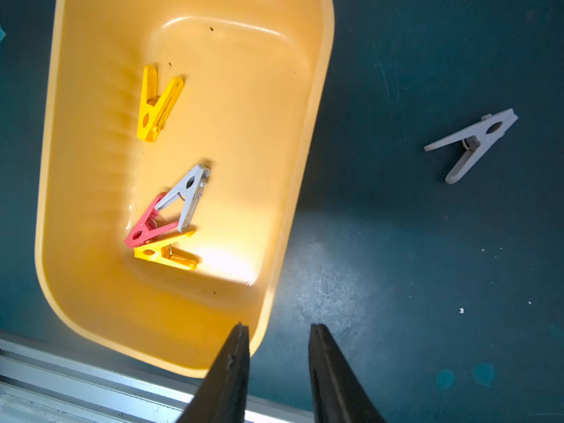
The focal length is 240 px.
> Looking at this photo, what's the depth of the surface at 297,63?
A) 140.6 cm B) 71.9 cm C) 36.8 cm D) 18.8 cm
D)
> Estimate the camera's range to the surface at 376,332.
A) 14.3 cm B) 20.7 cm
B)
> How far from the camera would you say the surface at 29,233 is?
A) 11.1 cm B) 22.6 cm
B)
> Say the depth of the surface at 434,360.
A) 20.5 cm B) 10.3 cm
A)
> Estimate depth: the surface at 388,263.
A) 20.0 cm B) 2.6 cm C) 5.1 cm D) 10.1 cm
A)
